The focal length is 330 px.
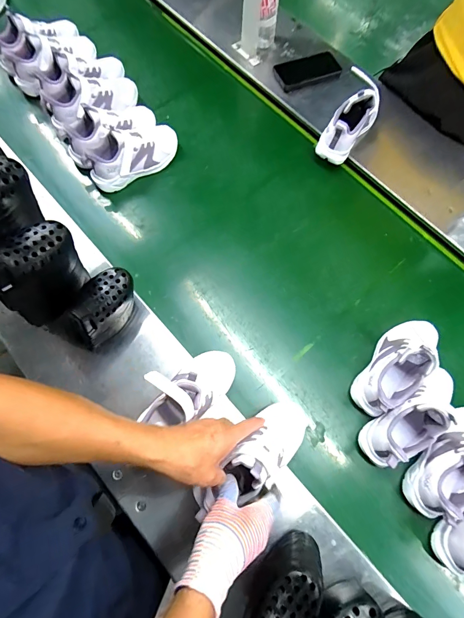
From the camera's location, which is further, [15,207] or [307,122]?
[307,122]

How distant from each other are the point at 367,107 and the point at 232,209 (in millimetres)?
342

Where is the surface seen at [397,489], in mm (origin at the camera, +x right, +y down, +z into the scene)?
(291, 318, 575)

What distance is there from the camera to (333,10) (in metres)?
1.942

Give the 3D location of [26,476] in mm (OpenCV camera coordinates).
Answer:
(-200, 163, 317)

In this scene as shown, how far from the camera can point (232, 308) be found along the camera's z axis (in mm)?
660

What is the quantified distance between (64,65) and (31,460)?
0.809 m

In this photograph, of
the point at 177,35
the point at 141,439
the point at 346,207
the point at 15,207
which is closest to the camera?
the point at 141,439

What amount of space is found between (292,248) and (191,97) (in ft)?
1.582

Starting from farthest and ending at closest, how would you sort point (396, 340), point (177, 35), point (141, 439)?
point (177, 35) → point (396, 340) → point (141, 439)

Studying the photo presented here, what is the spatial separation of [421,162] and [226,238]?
19.62 inches

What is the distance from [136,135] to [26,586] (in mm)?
728

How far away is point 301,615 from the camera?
398 mm

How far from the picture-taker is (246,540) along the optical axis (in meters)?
0.384

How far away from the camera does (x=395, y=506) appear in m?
0.572

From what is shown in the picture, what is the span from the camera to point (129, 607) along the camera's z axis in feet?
1.362

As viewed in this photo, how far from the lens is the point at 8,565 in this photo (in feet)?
0.766

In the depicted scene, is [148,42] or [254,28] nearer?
[254,28]

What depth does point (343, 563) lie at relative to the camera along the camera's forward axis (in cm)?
50.7

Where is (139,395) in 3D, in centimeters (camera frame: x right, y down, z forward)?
(-16.2, 15.1, 56.8)

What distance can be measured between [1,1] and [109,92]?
46.3 cm

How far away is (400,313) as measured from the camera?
0.663 m

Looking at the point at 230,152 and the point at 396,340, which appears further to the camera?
the point at 230,152
